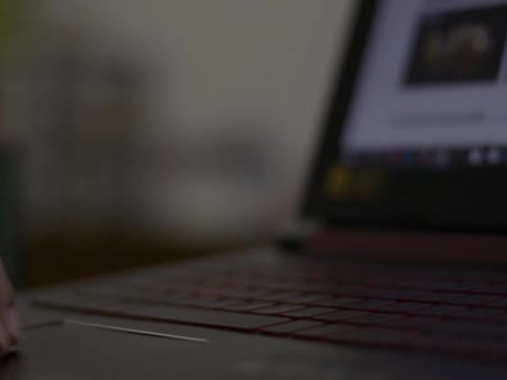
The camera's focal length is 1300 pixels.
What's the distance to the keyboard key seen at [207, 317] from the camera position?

about 541 millimeters

